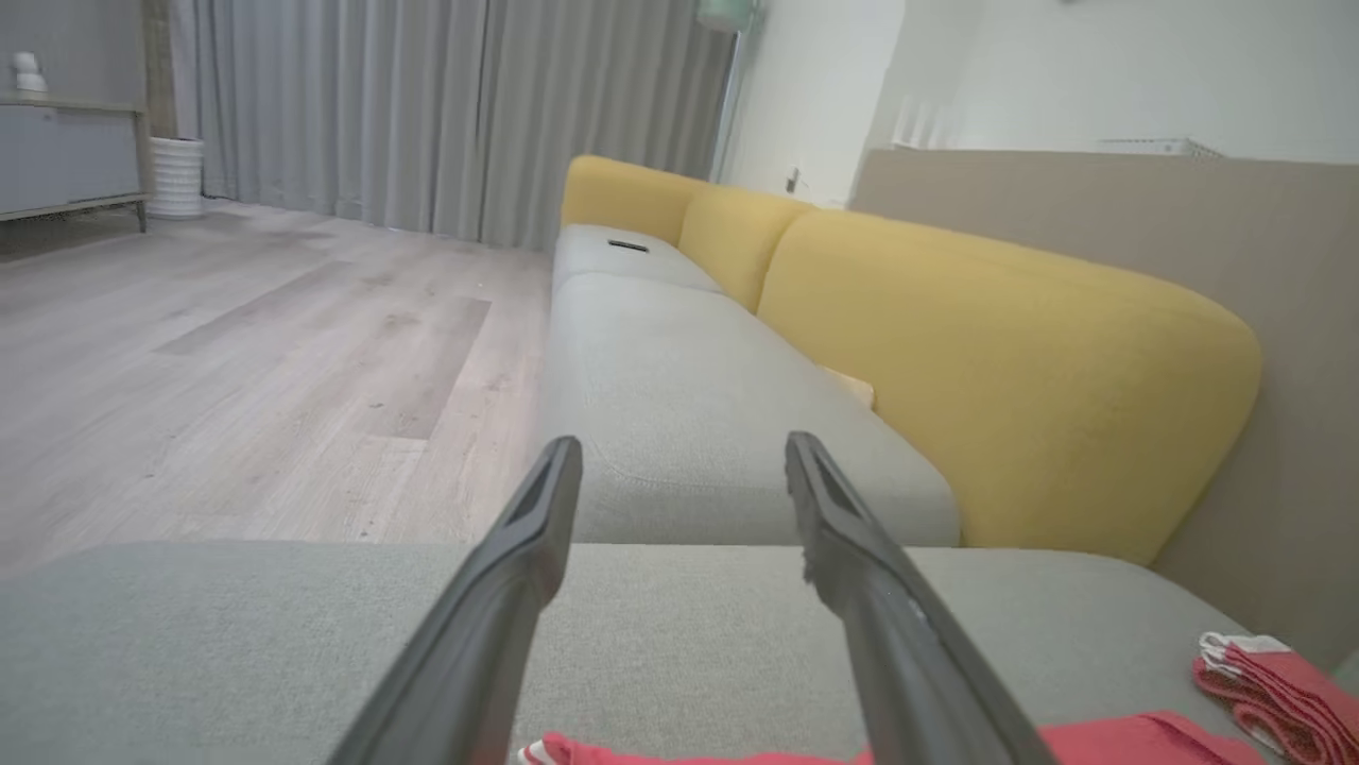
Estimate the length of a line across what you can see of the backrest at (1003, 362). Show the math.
Actual size ~ 46.3 cm
Opposite edges: (964, 533), (1030, 250)
Apparent size = sqrt((1030 - 964)**2 + (533 - 250)**2) = 291 px
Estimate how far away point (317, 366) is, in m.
1.371
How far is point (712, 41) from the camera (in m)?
3.194
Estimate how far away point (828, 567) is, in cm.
8.2
